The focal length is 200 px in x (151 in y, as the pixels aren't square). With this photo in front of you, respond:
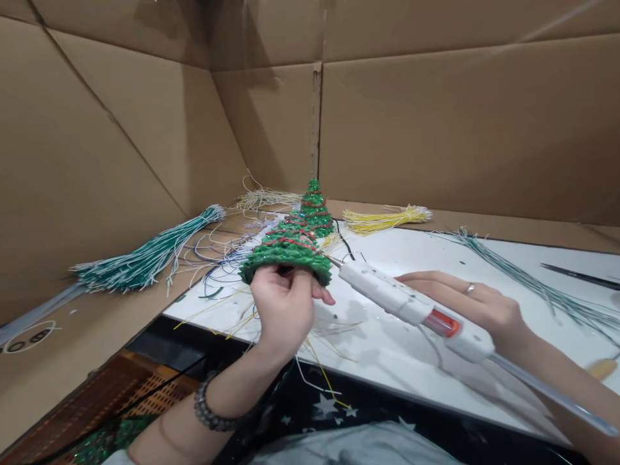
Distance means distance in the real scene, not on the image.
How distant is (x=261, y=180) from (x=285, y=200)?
0.167m

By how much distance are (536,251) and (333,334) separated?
1.646ft

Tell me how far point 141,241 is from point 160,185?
164 millimetres

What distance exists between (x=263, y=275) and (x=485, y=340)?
0.556 feet

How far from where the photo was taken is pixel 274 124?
1.932ft

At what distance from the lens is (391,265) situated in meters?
0.403

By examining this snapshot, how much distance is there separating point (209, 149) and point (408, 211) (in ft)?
1.868

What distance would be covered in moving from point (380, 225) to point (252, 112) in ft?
1.816

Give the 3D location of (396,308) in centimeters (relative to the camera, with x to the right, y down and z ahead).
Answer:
(6.2, 7.2, 14.9)

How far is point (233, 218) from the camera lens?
1.828ft

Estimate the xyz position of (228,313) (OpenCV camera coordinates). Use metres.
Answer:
(-0.117, 0.155, 0.292)

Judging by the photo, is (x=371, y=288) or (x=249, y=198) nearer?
(x=371, y=288)

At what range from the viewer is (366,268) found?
0.176 m

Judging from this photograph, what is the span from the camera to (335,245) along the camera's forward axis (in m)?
0.456

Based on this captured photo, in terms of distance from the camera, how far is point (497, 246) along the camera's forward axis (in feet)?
1.525

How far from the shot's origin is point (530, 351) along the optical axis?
16.7 centimetres

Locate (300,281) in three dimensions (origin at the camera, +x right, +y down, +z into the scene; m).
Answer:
(-0.010, 0.064, 0.202)

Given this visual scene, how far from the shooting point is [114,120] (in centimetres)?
35.5

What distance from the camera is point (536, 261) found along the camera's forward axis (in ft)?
1.384
